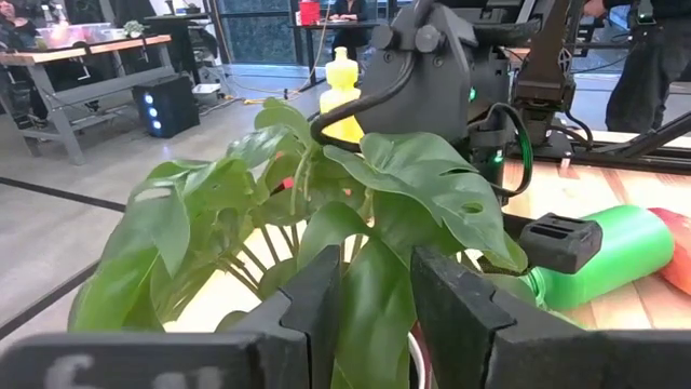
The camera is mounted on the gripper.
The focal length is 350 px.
point (51, 319) depth estimate: 148.7 centimeters
Euclidean point (96, 71)–point (51, 319): 255.6 centimeters
depth to point (211, 319): 34.4 centimeters
point (527, 106) vs point (286, 50) nearer camera: point (527, 106)
distance camera to point (488, 233): 11.9 centimeters
direct distance point (286, 50)–point (265, 359): 567.8 centimeters
